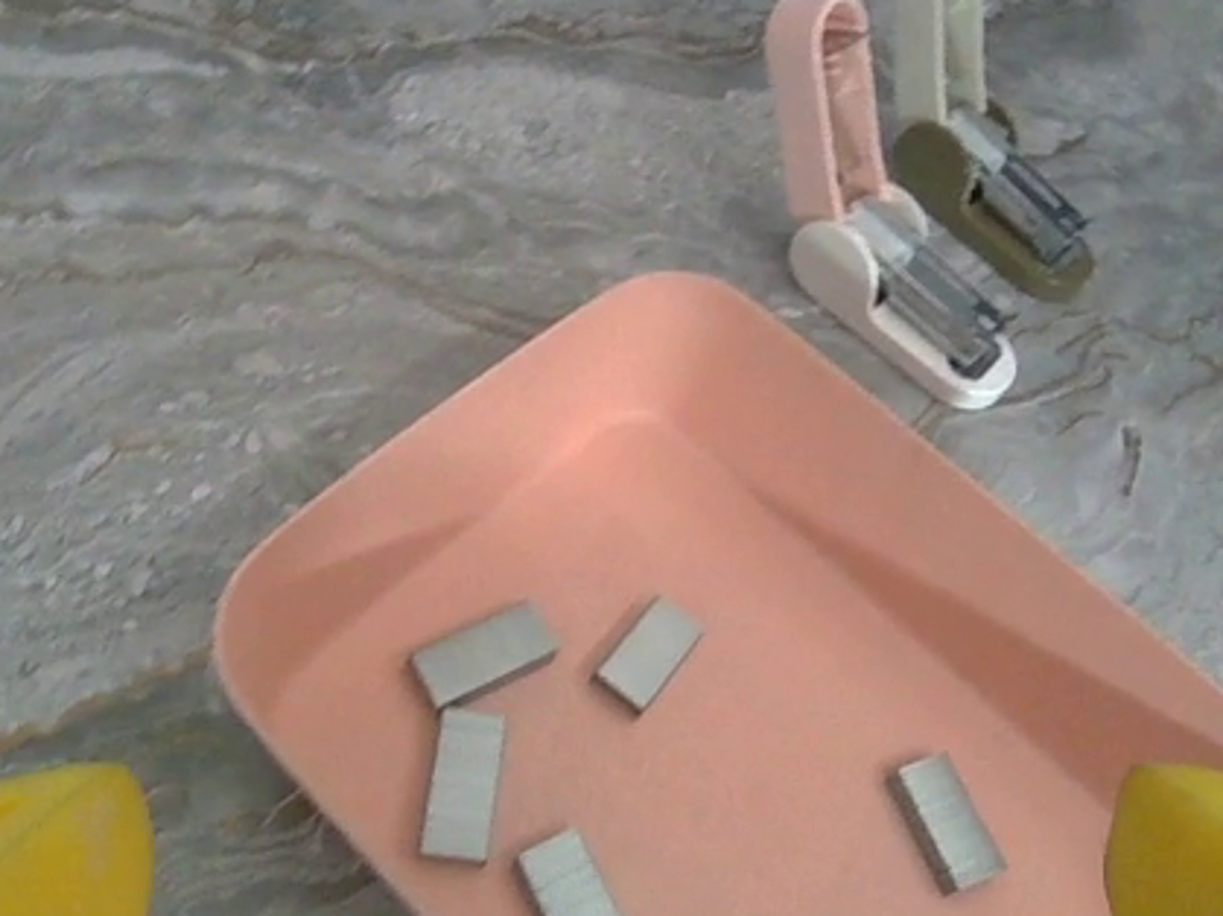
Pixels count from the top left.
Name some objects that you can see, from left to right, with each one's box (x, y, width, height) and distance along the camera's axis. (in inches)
1. silver staple strip: [412, 604, 146, 105], 8.9 in
2. silver staple strip: [420, 709, 85, 154], 8.2 in
3. silver staple strip: [595, 598, 108, 117], 9.3 in
4. silver staple strip: [890, 753, 114, 143], 8.9 in

